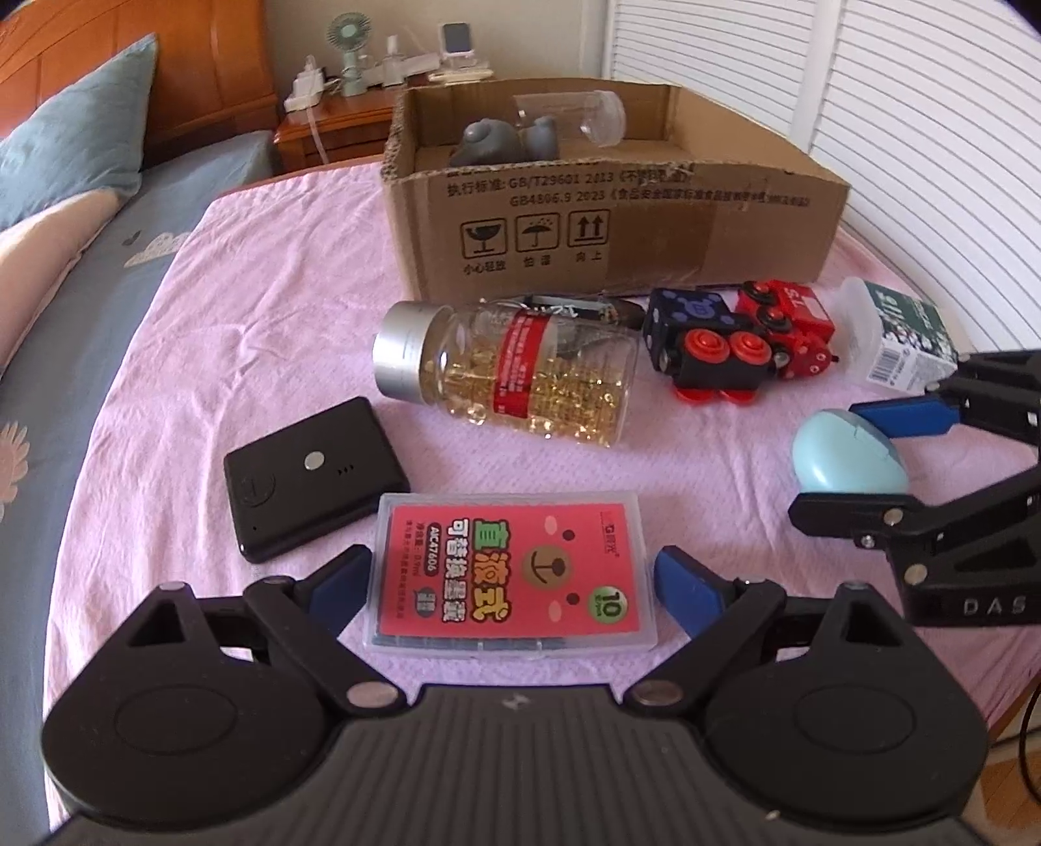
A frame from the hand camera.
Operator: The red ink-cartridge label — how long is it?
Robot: 80 mm
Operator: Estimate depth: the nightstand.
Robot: 707 mm
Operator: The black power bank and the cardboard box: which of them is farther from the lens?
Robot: the cardboard box
